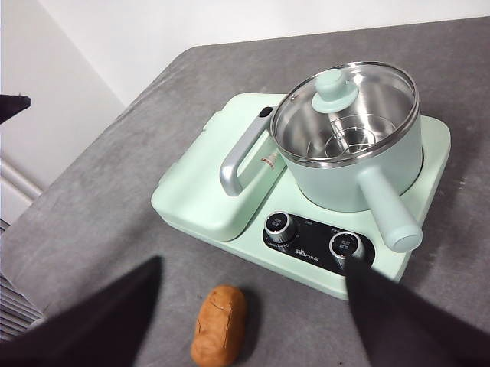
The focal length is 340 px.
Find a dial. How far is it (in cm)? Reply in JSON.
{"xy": [279, 225], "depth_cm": 39.8}
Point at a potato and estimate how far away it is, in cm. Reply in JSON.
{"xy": [220, 325], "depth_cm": 37.9}
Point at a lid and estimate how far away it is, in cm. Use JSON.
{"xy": [332, 125], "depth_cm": 39.5}
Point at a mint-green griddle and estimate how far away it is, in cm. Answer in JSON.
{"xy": [191, 200], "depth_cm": 46.6}
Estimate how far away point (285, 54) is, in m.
0.80
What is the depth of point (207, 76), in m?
0.89
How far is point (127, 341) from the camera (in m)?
0.10
